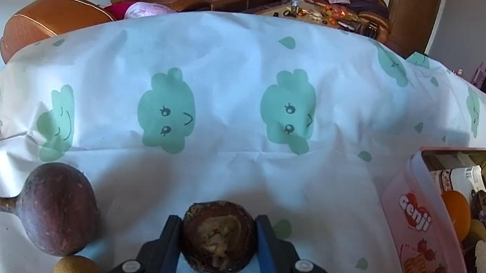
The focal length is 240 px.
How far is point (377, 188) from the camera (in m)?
0.142
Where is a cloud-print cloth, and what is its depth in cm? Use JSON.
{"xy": [224, 108], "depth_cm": 17.1}
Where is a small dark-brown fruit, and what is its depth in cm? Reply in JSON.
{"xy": [219, 237], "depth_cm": 10.0}
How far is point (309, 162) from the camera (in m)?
0.153
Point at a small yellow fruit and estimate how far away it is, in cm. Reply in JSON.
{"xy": [72, 267], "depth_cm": 8.8}
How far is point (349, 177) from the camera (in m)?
0.148
